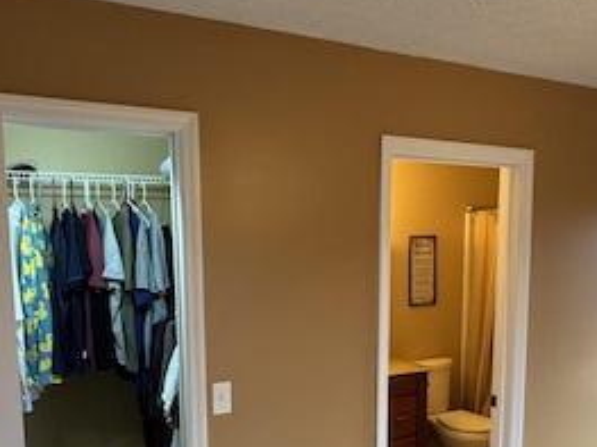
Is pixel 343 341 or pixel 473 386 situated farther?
pixel 473 386

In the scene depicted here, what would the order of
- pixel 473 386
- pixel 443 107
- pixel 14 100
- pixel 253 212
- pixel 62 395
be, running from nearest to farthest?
pixel 14 100, pixel 253 212, pixel 443 107, pixel 62 395, pixel 473 386

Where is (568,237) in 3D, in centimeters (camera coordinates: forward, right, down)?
(289, 126, 9)

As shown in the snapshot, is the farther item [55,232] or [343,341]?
[55,232]

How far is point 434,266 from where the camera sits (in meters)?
4.43

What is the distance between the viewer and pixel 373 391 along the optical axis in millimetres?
2338

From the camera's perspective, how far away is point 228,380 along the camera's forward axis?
202cm

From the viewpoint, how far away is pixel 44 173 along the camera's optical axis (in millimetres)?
3212

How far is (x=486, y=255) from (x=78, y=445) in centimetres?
297

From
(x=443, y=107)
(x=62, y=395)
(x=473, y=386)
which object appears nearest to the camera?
(x=443, y=107)

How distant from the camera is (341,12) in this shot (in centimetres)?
205

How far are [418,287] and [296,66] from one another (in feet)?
8.22

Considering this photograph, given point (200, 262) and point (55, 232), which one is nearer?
point (200, 262)

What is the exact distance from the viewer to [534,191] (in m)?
2.78

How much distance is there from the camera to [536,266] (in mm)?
2781

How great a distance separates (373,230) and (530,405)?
122 cm

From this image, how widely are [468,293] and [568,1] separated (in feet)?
9.02

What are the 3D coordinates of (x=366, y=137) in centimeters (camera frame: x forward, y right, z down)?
(235, 25, -30)

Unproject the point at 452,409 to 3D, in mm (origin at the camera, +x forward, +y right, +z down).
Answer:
(4397, 1158, 1414)

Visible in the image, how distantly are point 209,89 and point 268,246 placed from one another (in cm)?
54

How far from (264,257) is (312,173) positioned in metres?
0.35

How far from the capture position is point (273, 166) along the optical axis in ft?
7.04

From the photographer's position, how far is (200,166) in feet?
6.62
